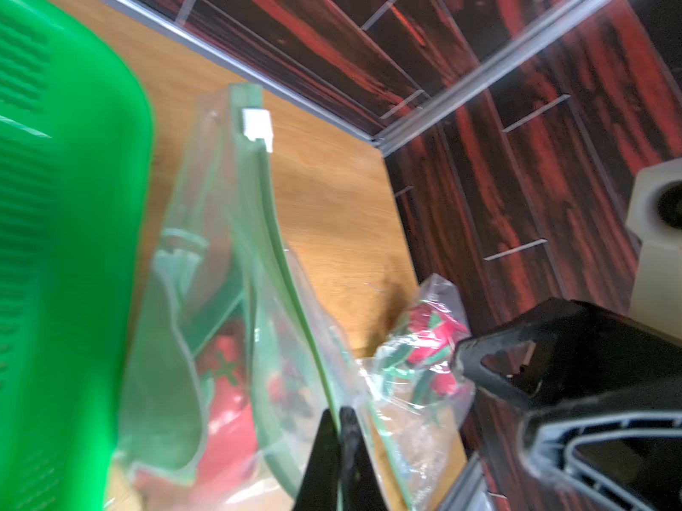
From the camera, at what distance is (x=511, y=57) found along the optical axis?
1.954 ft

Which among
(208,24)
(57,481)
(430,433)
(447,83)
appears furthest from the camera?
(447,83)

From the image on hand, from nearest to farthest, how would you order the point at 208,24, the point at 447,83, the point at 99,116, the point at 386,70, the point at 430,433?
1. the point at 99,116
2. the point at 208,24
3. the point at 430,433
4. the point at 386,70
5. the point at 447,83

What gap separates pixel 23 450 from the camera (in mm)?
181

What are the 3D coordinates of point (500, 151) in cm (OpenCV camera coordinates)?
(33.4, -20.5, 61.6)

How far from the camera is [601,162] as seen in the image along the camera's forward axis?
517 millimetres

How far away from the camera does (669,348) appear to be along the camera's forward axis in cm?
13.4

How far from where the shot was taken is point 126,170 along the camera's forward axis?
0.210m

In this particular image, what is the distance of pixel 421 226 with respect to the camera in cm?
72.3

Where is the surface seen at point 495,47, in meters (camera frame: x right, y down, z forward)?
(0.308, -0.391, 0.590)

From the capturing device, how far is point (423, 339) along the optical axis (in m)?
0.475

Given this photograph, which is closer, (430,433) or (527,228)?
(430,433)

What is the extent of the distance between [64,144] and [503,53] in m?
0.731

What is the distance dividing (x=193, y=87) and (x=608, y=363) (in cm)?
48.3

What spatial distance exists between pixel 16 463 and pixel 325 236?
1.286 ft

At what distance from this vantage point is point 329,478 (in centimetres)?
6.5

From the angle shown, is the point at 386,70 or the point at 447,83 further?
the point at 447,83

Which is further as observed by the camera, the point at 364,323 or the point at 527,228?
the point at 527,228

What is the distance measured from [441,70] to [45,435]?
29.98 inches

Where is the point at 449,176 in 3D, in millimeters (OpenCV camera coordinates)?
(253, -172, 681)

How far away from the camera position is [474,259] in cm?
64.1

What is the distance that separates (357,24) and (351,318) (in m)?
0.447

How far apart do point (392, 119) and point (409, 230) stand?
26.6cm
